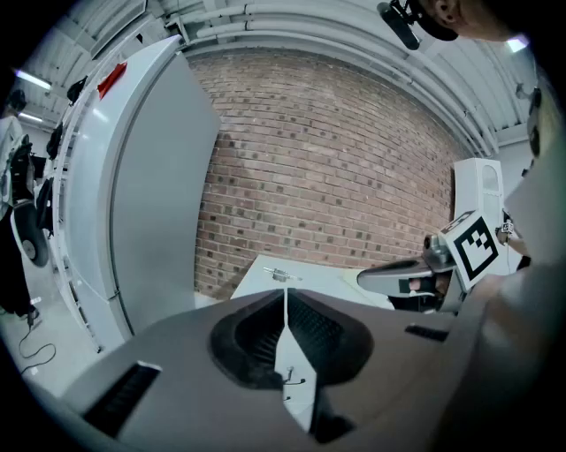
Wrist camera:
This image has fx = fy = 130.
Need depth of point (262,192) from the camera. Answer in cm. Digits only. 67.7
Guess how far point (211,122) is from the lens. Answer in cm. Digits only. 50.2
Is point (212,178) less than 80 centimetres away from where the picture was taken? yes
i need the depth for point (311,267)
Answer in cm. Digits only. 70.0
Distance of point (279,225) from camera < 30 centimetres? no
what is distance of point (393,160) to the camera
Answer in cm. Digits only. 69.5
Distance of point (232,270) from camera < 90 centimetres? yes
